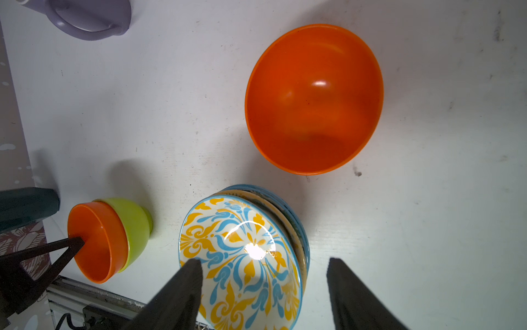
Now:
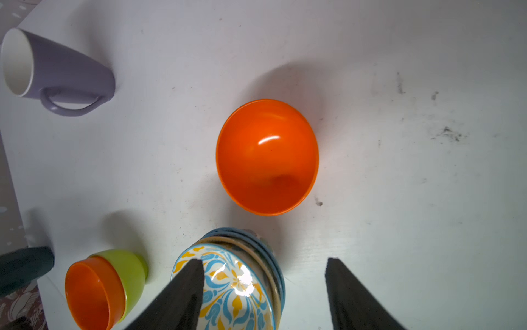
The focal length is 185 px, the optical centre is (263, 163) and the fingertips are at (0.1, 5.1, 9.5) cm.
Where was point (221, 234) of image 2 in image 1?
[242, 188]
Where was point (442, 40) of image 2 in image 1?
out of view
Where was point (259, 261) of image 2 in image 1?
[285, 224]
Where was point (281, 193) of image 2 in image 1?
[320, 151]
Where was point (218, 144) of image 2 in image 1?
[252, 81]
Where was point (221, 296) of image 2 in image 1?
[233, 259]
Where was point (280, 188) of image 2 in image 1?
[319, 145]
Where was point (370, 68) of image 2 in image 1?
[459, 4]
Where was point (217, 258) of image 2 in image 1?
[232, 218]
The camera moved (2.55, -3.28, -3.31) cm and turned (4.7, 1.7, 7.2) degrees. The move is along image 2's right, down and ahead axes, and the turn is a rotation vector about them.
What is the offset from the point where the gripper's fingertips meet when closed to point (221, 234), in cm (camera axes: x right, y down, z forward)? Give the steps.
In image 1: (242, 188)
Lens distortion: small, but non-square pixels can throw off triangulation
Estimated depth ~ 20.1 cm
Right of the camera ~ -4.5 cm
Down from the camera ~ 7.2 cm
From the fingertips = (right, down, depth) - fingertips = (-4.5, 7.2, 20.1) - (0.1, 5.1, 9.5) = (-4.6, 2.1, 10.6) cm
Would the fingertips close on that exact spot? no
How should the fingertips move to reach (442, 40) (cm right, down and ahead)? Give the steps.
In image 1: out of view, so can't triangulate
Estimated depth ~ 17.9 cm
Right of the camera ~ 17.4 cm
Down from the camera ~ -11.1 cm
From the fingertips = (right, down, depth) - fingertips = (17.4, -11.1, 17.9) - (0.1, 5.1, 9.5) = (17.3, -16.2, 8.4) cm
Would the fingertips close on that exact spot? no
